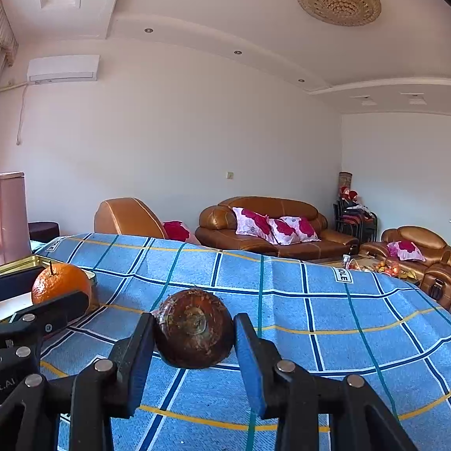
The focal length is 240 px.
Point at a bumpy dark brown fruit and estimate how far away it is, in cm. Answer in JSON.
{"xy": [194, 334], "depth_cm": 10.8}
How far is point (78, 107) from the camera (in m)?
1.959
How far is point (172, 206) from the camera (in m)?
2.711
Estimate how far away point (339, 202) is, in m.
3.341
